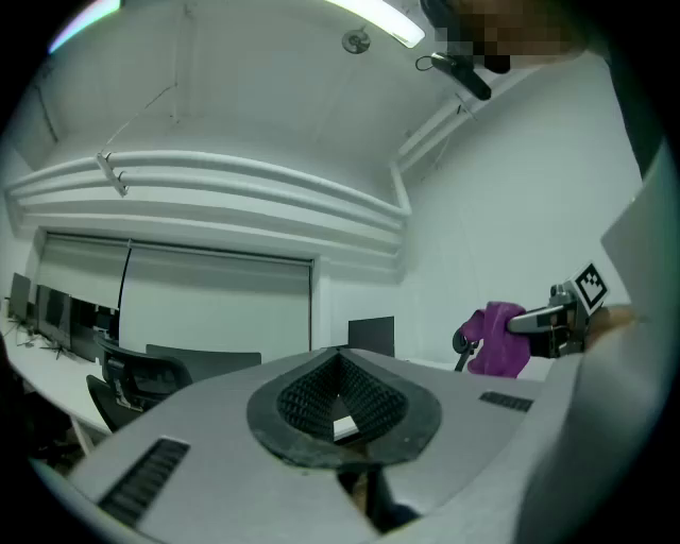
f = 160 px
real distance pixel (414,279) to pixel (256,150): 7.3 feet
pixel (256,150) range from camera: 4.4 feet
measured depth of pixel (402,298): 5.8 feet
